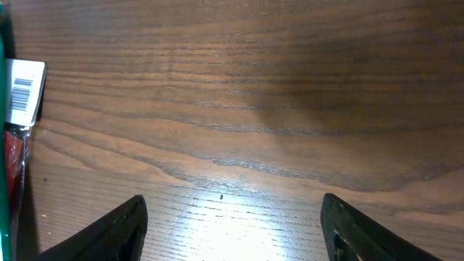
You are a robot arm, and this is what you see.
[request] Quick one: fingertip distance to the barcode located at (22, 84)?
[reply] I'd put it at 0.26 m.
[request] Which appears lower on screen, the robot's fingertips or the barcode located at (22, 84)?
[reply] The robot's fingertips are lower in the 2D image.
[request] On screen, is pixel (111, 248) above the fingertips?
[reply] No.
